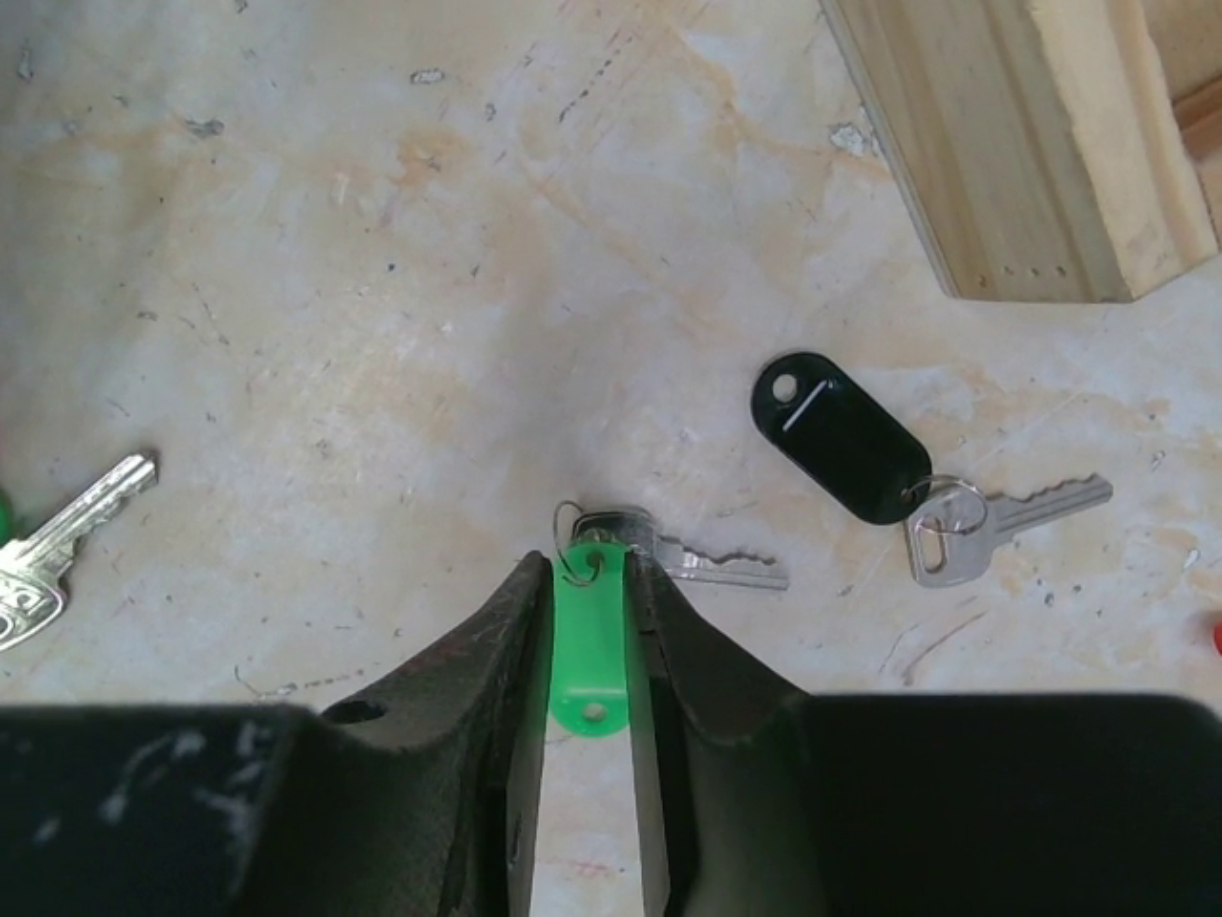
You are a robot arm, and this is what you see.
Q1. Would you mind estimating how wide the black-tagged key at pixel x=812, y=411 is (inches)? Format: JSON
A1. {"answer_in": 0.9}

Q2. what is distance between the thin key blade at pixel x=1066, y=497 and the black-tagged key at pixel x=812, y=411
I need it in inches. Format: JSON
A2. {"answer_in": 2.8}

